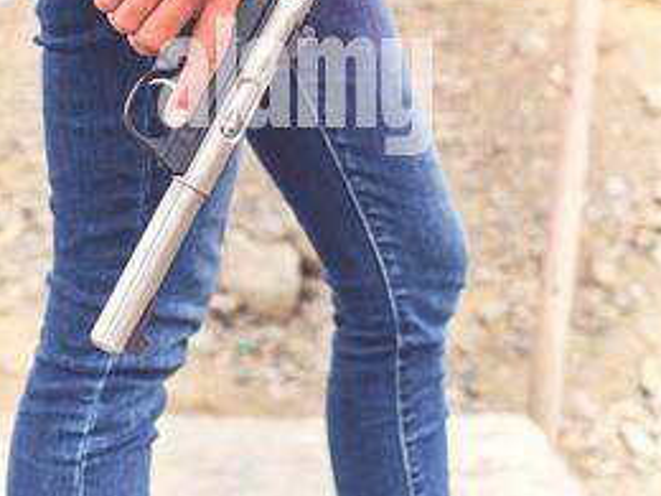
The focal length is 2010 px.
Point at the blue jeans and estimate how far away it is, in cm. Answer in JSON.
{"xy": [331, 204], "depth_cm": 154.6}
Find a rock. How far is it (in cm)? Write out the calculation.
Pixel: (260, 275)
Edge pixels: (227, 235), (291, 311)
Span in the image = √((291 - 227)² + (311 - 235)²) = 99 px
True span ≈ 15.9 cm
Depth = focal length · true span / span in the image = 2010 · 15.9 / 99 = 322.8 cm
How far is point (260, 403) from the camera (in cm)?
309.0
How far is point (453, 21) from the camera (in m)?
3.956
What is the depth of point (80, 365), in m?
1.422
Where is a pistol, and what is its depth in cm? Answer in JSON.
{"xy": [194, 138], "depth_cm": 138.5}
